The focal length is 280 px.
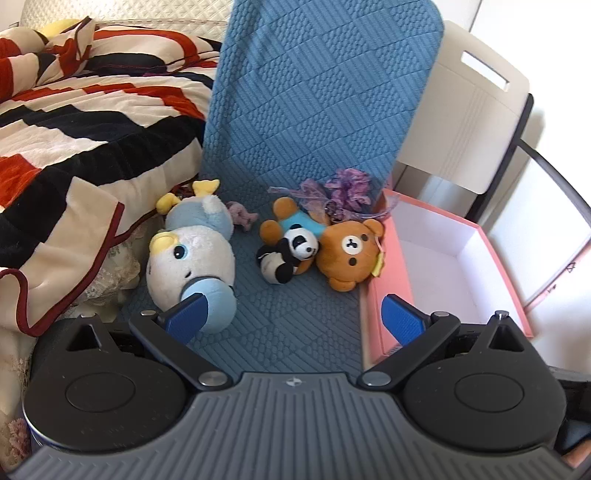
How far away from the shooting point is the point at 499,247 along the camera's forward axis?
593 millimetres

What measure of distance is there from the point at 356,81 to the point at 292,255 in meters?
0.329

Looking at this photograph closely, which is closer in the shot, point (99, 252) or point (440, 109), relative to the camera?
point (99, 252)

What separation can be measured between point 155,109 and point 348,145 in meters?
0.398

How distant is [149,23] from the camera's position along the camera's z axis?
3.107 ft

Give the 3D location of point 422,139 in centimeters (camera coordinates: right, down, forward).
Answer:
(28.5, -21.4, 54.1)

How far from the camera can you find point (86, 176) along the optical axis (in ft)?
0.972

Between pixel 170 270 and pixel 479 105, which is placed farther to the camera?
pixel 479 105

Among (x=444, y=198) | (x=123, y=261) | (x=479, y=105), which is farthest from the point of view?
(x=444, y=198)

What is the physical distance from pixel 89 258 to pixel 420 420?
372mm

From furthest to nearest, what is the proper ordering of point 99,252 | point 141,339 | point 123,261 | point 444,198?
point 444,198, point 123,261, point 99,252, point 141,339

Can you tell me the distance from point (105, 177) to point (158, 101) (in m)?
0.280

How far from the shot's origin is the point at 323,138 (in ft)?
1.665

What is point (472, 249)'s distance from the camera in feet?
1.893

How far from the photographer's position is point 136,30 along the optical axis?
2.571 ft

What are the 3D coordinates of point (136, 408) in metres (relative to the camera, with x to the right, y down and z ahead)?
(-0.034, 0.038, 0.046)

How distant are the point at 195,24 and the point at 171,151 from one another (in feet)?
3.346

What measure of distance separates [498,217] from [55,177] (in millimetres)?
957

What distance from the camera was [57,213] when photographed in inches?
9.63

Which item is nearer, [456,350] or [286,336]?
[456,350]

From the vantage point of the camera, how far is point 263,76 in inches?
18.05

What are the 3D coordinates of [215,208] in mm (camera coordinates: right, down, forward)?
(-120, -45, 430)

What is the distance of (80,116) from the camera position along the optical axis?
16.21 inches
